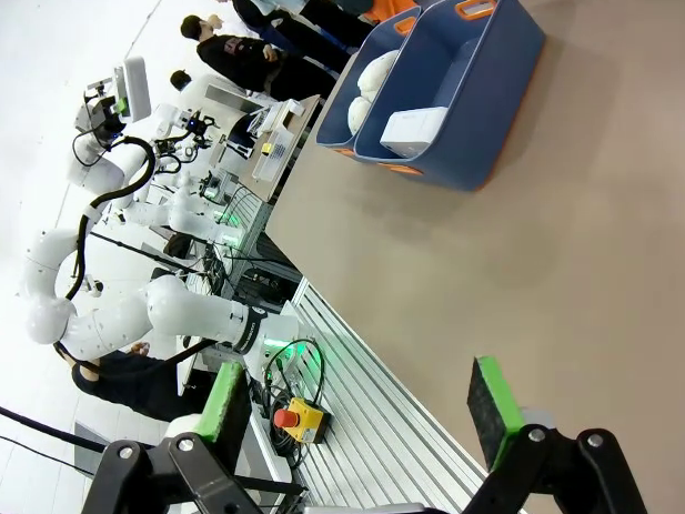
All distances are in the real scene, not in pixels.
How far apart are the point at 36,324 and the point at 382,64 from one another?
859 millimetres

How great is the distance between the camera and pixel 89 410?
333.1 cm

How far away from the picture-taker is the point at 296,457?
85.5 centimetres

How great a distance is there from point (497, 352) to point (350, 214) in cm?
42.5

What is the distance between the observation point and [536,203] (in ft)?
1.21

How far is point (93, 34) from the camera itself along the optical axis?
395.4cm

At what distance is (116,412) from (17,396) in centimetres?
111.2

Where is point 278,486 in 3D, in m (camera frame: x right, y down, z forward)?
(-0.120, 0.426, 0.658)

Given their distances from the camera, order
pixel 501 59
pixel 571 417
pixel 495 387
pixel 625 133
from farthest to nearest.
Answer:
pixel 501 59
pixel 625 133
pixel 571 417
pixel 495 387

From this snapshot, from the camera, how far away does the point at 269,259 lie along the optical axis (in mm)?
2284

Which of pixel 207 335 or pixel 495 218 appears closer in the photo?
pixel 495 218

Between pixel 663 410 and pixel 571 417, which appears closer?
pixel 663 410

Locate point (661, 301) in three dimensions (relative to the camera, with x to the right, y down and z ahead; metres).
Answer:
(0.233, 0.032, 0.228)

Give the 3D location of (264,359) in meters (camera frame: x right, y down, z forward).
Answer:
(-0.205, 0.269, 1.028)

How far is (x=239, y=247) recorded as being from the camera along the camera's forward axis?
221.9 centimetres

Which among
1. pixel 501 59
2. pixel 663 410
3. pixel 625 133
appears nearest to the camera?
pixel 663 410

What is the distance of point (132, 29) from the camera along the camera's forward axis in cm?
419.4

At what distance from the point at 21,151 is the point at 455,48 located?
5349mm

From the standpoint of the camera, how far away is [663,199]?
0.816ft

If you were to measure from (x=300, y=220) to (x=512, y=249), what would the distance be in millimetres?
626

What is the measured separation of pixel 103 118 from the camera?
29.62 inches

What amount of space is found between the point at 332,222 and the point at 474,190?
36.4 centimetres
